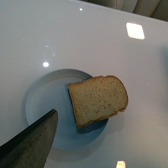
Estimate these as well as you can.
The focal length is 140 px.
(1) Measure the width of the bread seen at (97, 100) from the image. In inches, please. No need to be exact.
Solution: It's about 6 inches across.
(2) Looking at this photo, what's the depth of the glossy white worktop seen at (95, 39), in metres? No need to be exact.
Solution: Somewhere near 0.49 metres.
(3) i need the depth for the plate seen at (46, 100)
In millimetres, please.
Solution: About 338 millimetres.
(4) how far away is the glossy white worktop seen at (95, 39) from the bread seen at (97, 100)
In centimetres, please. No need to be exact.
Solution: Estimated: 24 centimetres.
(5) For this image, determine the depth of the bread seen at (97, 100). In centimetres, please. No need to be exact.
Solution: It's roughly 35 centimetres from the lens.
